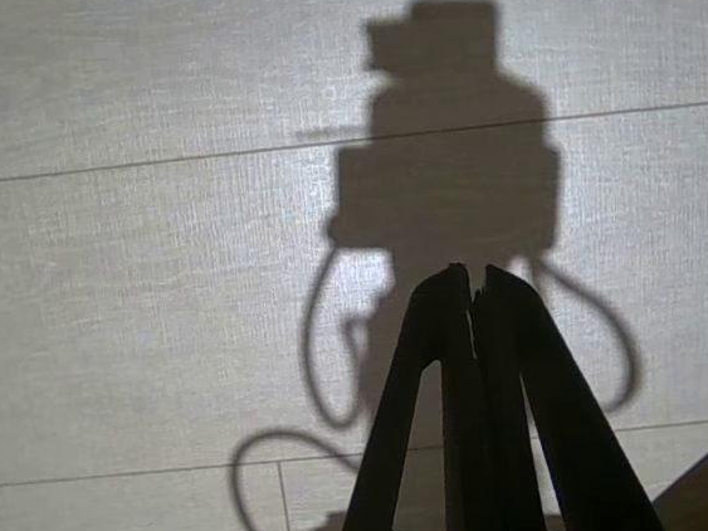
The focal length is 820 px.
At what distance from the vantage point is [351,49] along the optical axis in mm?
487

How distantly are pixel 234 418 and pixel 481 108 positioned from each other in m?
0.25

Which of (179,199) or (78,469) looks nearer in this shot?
(179,199)

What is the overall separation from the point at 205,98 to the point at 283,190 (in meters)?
0.07

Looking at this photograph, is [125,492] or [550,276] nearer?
[550,276]

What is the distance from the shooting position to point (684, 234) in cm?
48.7

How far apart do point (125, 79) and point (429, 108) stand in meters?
0.18

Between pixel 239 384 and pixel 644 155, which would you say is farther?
pixel 239 384

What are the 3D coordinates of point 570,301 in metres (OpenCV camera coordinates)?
(0.134, 0.023, 0.499)

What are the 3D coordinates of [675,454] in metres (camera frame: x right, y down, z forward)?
(0.208, 0.122, 0.508)

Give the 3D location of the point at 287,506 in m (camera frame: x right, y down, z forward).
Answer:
(-0.044, 0.160, 0.534)

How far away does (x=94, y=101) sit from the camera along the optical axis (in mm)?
503

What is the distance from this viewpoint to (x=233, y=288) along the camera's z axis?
514 mm

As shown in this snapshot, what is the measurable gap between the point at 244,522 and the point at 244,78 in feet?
0.93

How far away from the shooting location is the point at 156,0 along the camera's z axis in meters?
0.49

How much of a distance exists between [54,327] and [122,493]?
0.389 feet

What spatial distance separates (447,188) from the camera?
49.5cm

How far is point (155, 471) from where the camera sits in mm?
539

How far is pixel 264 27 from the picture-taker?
1.603ft

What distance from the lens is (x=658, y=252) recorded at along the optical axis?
0.49 meters

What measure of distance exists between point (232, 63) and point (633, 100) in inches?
9.27
